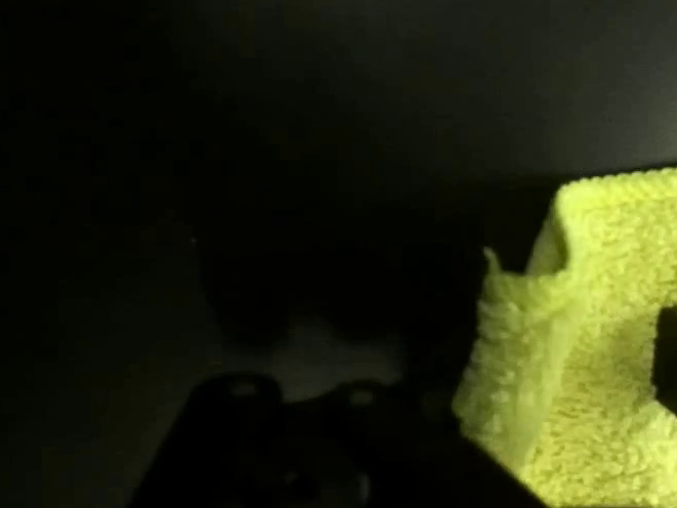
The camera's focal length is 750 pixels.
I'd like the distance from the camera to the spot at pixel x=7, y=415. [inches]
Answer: 6.3in.
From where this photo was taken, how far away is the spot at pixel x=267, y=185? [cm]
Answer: 14.8cm.
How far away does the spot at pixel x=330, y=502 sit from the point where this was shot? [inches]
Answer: 4.7in.
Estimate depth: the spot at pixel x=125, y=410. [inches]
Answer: 6.3in.
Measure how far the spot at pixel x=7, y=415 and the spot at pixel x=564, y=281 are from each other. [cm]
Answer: 11.4cm.
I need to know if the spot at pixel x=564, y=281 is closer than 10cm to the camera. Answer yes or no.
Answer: No.
